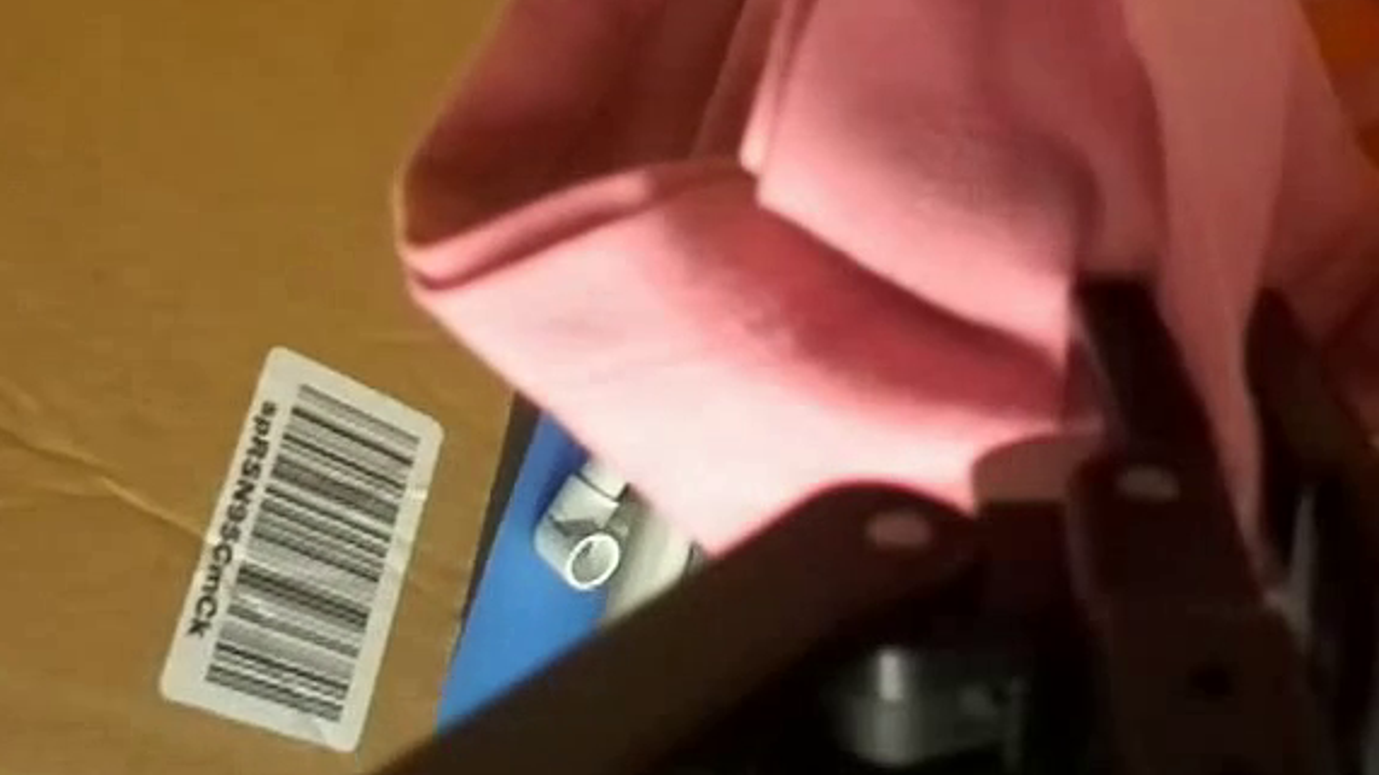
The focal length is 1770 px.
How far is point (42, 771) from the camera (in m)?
0.33
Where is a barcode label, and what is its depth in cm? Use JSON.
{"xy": [305, 551], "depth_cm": 38.1}
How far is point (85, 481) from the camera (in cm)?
34.6
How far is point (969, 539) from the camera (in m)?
0.12
